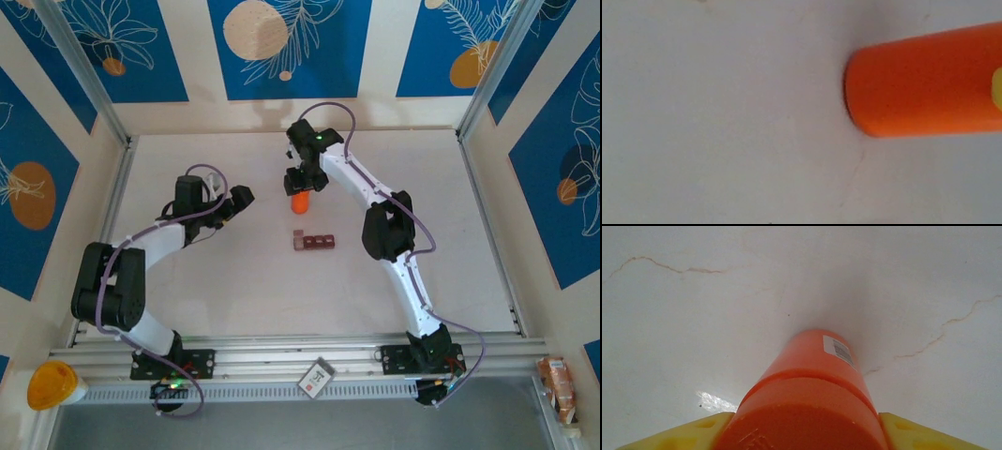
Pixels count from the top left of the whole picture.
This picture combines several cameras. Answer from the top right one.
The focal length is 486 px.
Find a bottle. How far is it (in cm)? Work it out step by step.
Position in the image: (936, 77)
Opposite edges: (956, 30), (971, 132)
Apparent size = sqrt((971 - 956)^2 + (132 - 30)^2) = 103 px
True size ≈ 4.9 cm
Depth = focal length * true size / apparent size = 486 * 4.9 / 103 = 23.1 cm
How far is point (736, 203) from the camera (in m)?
0.20
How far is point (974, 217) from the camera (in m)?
0.37
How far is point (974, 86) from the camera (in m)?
0.21
